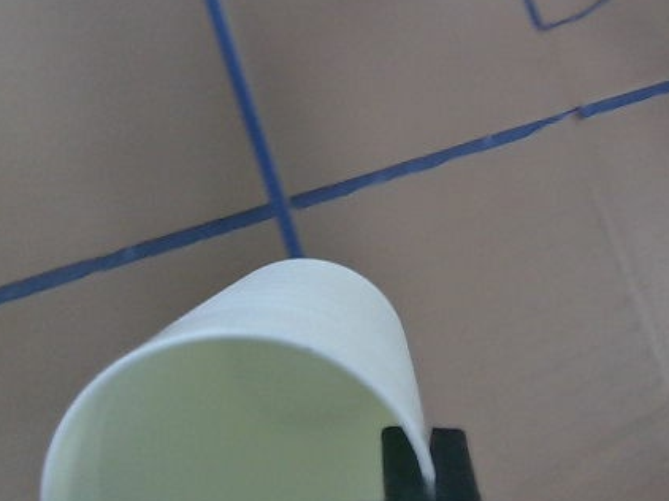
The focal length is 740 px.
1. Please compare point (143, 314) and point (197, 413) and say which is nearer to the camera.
Of point (143, 314) and point (197, 413), the shallower in depth is point (197, 413).
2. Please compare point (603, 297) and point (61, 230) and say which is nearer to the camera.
Of point (603, 297) and point (61, 230), the shallower in depth is point (61, 230).
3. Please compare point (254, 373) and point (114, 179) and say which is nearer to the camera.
Of point (254, 373) and point (114, 179), the shallower in depth is point (254, 373).
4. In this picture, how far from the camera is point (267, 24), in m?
Seen from the camera, point (267, 24) lies at a depth of 0.514 metres.
